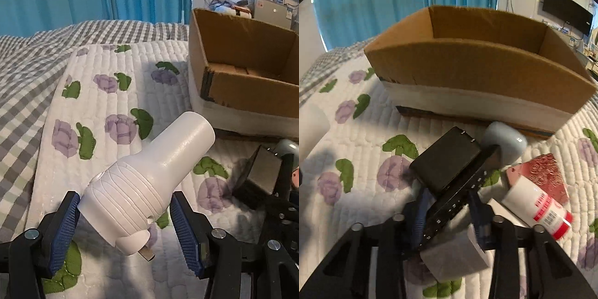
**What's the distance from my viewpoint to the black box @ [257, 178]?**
7.7 in, roughly.

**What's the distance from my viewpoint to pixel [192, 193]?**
8.5 in, roughly.

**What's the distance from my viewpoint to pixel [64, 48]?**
14.7 in, roughly.

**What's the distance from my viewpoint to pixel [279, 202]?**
6.1 in, roughly.

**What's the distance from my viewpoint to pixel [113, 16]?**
71.4 in, roughly.

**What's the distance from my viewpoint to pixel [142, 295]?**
5.4 in, roughly.

